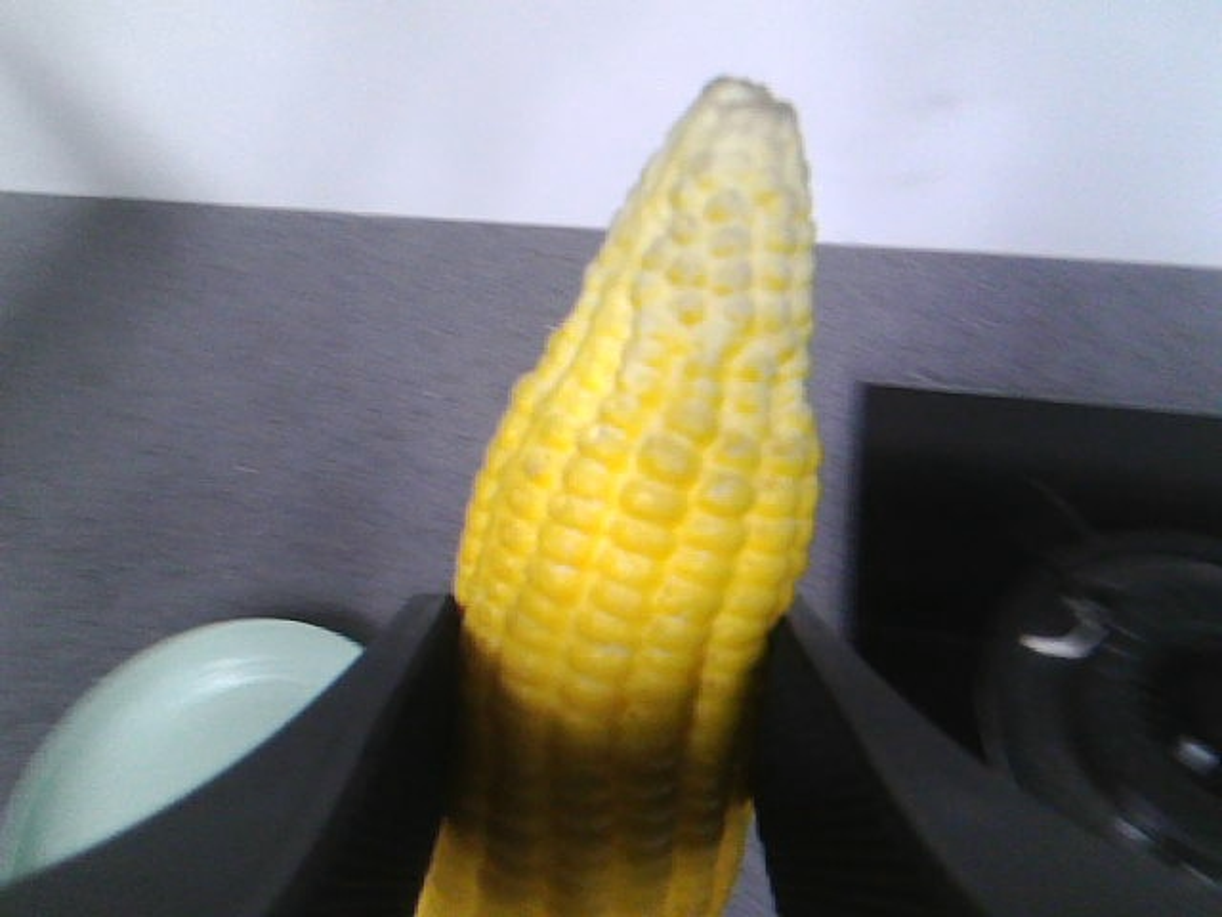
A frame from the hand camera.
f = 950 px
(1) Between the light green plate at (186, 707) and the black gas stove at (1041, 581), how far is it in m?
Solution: 0.41
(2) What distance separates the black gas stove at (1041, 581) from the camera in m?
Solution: 0.44
